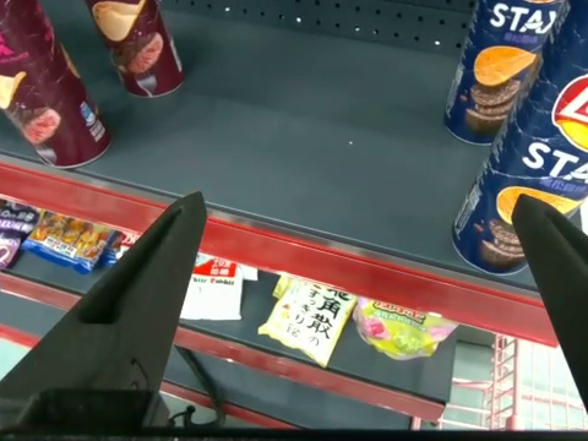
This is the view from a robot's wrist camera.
**Tell me how far into the scene the spot at pixel (303,305) sits, measured from the camera. I need it in m. Just the number.**
0.719

**the spot at pixel (508,327) or the spot at pixel (91,310) nearer to camera**
spot at pixel (91,310)

**what is distance of the spot at pixel (555,39) to the camera
I need it in m. Just the number.**
0.174

**Which sits further from the lens, the spot at pixel (105,65) or the spot at pixel (294,417)?**
spot at pixel (294,417)

**Does the spot at pixel (450,360) sit beyond the 0.3 m mark from the camera? Write 1 for yes and 0 for no.**
1

**What's the as-the-crow-flies distance from the spot at pixel (450,360) to the spot at pixel (508,327) (m)? Just the number.**
0.405

